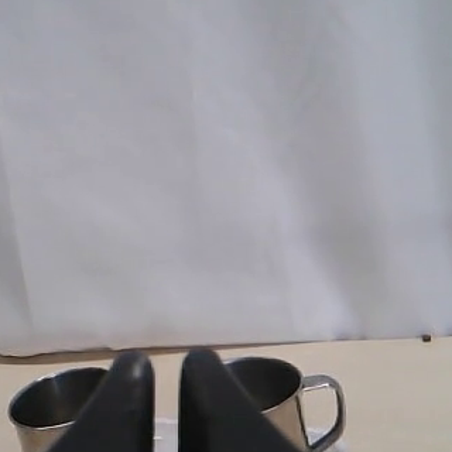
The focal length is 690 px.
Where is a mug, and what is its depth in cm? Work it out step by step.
Position in the image: (274, 383)
Edge pixels: (259, 357), (339, 437)
Size in the image = sqrt((339 - 259)^2 + (437 - 357)^2) = 113 px
Physical size: about 7.7 cm
Distance from the camera = focal length * physical size / size in the image = 690 * 7.7 / 113 = 47.0 cm
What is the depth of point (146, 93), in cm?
65.6
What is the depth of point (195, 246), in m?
0.691
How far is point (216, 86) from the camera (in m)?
0.637
